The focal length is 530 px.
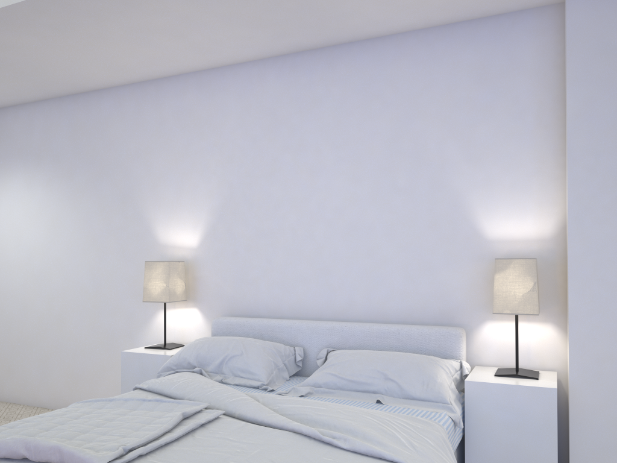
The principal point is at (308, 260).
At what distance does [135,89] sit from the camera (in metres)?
3.94

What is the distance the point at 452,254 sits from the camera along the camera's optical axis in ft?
9.76

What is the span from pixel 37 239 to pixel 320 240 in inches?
99.4

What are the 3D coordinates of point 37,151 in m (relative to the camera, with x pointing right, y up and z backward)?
(-2.23, 0.89, -4.37)

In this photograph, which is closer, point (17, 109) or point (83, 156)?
point (83, 156)

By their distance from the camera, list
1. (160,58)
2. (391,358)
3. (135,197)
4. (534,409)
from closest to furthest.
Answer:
1. (534,409)
2. (391,358)
3. (160,58)
4. (135,197)

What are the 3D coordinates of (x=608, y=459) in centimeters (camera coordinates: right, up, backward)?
(134, -89, -239)

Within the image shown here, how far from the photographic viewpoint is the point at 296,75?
3.39 metres

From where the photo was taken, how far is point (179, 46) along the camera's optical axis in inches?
129

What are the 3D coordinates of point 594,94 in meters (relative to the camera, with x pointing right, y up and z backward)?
(1.30, 0.75, -2.42)

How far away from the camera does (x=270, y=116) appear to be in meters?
3.46

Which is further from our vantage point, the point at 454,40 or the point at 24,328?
the point at 24,328

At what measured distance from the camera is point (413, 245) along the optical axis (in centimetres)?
307

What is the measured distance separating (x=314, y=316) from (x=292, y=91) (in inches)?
56.4

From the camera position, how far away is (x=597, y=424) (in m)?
2.41

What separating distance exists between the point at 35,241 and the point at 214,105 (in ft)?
6.48

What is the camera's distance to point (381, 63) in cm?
315

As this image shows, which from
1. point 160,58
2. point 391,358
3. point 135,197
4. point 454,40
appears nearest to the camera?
point 391,358

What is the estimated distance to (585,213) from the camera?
243cm

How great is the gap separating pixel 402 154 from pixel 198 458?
2.06 meters

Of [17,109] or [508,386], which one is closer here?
[508,386]

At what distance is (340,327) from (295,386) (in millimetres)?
483

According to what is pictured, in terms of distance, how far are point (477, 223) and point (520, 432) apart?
110 centimetres
